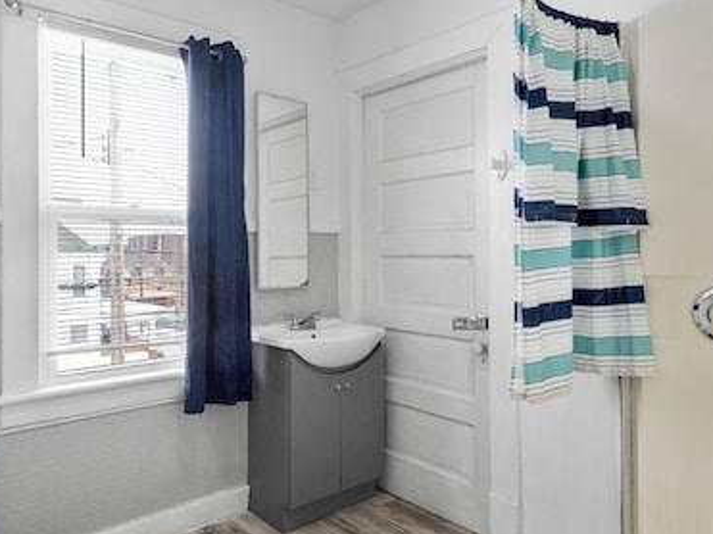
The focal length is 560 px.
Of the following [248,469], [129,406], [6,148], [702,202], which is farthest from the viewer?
[248,469]

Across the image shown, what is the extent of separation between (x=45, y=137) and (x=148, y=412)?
1.16 metres

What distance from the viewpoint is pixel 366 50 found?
2.81m

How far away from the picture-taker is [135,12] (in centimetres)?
211

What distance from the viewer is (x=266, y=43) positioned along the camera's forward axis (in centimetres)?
261

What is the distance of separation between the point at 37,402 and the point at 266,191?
1.31 metres

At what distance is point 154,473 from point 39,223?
43.6 inches

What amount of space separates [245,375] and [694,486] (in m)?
1.55

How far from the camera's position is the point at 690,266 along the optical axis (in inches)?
57.4

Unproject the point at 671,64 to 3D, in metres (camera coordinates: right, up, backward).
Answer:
(0.76, 0.50, -1.45)

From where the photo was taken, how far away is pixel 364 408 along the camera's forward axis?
8.72 feet

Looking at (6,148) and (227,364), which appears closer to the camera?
(6,148)

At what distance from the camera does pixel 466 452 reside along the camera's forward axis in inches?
102

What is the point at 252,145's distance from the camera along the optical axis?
2.55 meters

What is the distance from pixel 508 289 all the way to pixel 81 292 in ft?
5.44

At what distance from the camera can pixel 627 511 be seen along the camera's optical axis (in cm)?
160

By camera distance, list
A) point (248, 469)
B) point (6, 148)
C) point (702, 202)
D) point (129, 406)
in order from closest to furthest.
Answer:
point (702, 202)
point (6, 148)
point (129, 406)
point (248, 469)

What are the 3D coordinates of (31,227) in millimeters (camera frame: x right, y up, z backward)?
(-1174, 140, -1868)

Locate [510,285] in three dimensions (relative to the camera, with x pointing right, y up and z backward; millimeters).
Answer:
(577, -62, -2280)

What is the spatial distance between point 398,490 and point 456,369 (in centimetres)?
70

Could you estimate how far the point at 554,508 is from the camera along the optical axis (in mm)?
2202

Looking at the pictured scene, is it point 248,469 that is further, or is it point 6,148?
point 248,469

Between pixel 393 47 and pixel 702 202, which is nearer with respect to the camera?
pixel 702 202
